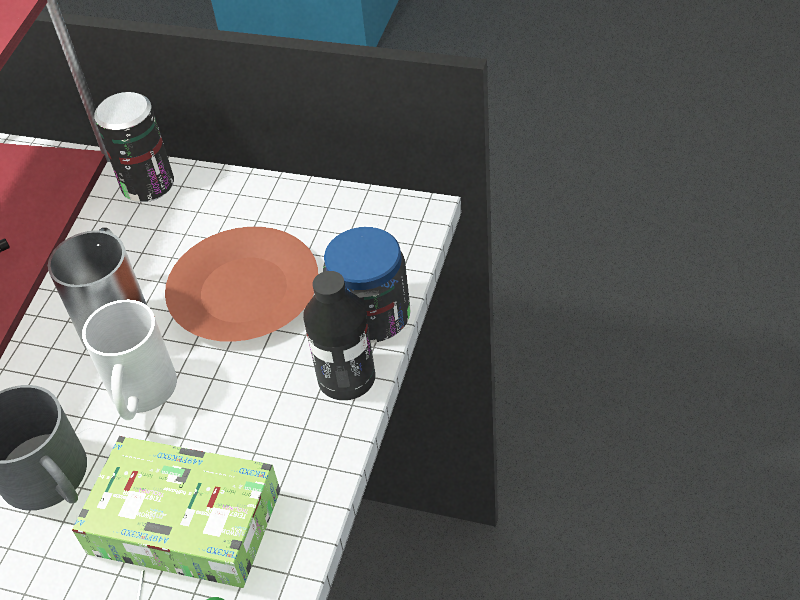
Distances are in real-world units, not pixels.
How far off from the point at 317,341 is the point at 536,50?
2.11m

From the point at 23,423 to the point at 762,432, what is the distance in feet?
4.94

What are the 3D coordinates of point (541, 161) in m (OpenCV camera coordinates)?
(0.347, -0.339, 2.696)

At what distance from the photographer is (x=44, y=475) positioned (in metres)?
1.03

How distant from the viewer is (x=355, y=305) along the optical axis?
3.440 feet

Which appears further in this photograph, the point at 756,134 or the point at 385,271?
the point at 756,134

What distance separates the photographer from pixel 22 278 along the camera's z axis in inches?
49.25

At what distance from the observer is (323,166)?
4.773 ft

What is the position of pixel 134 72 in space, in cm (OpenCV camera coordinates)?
(-34.3, -29.4, 142.2)

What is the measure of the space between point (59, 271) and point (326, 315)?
1.006 ft

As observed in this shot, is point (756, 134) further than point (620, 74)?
No

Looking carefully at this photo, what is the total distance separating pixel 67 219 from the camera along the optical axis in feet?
4.30

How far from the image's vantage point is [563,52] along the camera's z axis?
2.97 metres

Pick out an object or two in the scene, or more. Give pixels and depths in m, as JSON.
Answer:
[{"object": "mug", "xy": [45, 464], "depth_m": 1.007}]

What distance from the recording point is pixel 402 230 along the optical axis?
4.171 feet

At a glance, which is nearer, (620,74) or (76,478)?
(76,478)

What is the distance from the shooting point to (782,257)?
7.968 ft

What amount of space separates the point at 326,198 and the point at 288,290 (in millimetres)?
154
